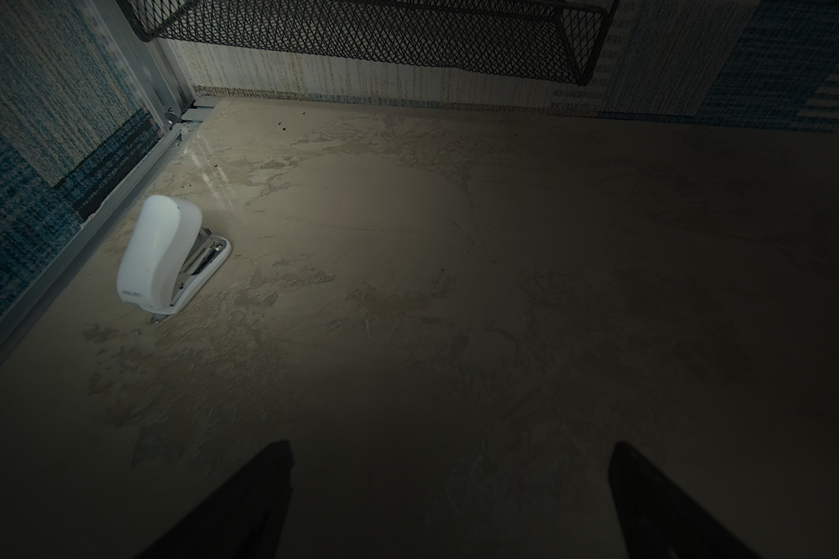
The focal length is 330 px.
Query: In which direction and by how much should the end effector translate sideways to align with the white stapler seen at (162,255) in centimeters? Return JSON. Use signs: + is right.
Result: {"right_cm": -15.2}
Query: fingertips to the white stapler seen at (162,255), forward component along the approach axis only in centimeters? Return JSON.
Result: {"result_cm": 10.3}
